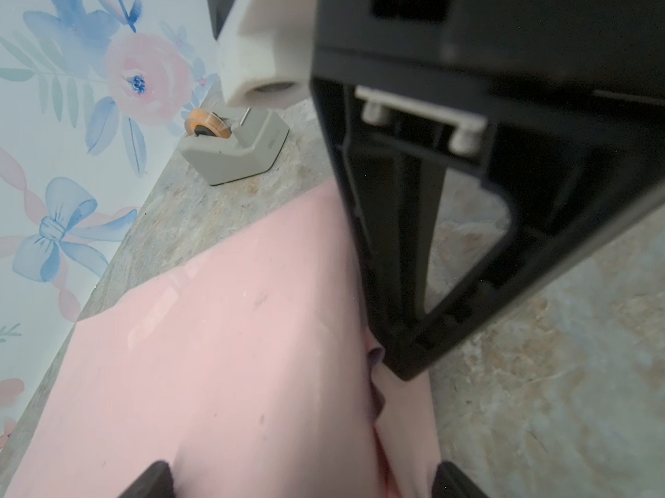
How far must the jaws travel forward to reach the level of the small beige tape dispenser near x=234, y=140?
11 inches.
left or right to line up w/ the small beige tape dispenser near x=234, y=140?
Left.
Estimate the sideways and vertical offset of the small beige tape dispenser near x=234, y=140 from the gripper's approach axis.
Left 3 inches; up 3 inches.
